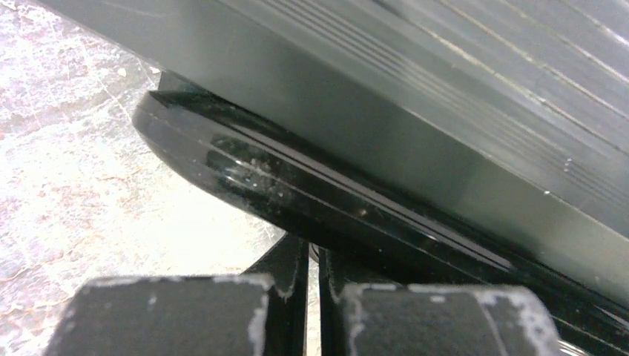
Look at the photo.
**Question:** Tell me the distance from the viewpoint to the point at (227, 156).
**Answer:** Around 6.6 centimeters

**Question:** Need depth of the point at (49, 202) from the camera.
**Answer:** Around 14.1 centimeters

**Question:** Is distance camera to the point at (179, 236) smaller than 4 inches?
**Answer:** No

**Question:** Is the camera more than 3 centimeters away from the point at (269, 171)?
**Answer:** Yes

